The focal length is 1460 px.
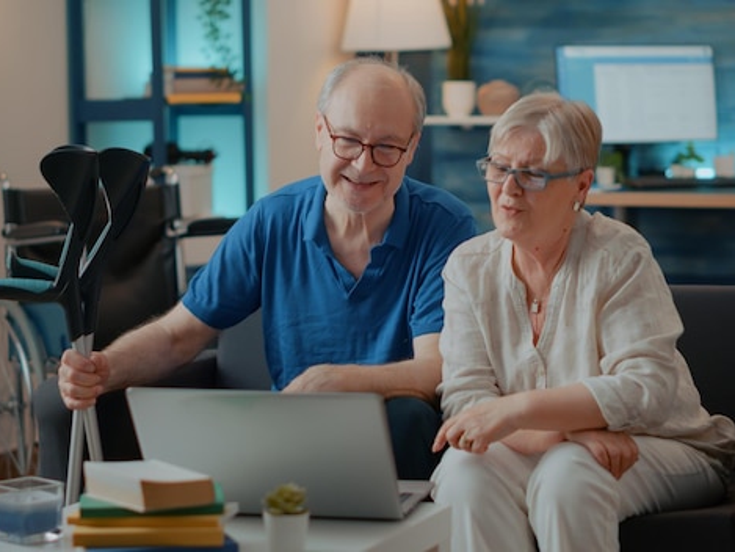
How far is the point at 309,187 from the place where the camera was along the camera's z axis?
2.73m

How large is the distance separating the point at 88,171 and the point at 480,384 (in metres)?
0.71

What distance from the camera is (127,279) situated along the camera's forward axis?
414 centimetres

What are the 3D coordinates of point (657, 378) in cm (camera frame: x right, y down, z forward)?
(45, 16, 227)

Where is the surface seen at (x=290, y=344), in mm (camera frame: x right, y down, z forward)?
(-140, 125, 2670)

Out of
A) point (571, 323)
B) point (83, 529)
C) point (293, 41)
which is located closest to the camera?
point (83, 529)

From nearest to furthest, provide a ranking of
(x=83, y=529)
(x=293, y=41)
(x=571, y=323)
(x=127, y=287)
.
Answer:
1. (x=83, y=529)
2. (x=571, y=323)
3. (x=127, y=287)
4. (x=293, y=41)

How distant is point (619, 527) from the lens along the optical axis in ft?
7.52

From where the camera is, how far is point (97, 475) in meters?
1.72

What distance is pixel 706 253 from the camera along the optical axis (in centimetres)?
557

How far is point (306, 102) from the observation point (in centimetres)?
541

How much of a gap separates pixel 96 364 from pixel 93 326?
10 centimetres

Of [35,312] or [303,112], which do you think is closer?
[35,312]

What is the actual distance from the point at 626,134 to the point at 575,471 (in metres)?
3.46

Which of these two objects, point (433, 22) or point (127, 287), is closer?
point (127, 287)

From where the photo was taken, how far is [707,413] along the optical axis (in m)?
2.56

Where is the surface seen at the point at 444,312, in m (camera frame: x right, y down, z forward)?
(0.13, 0.06, 2.51)

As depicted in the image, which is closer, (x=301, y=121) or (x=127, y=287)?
(x=127, y=287)

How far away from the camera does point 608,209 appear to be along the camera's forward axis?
18.4ft

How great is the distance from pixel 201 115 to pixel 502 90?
1.16 m

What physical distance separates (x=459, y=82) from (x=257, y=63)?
34.0 inches

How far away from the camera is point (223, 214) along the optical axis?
543 cm

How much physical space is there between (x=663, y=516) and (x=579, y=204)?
1.70 ft
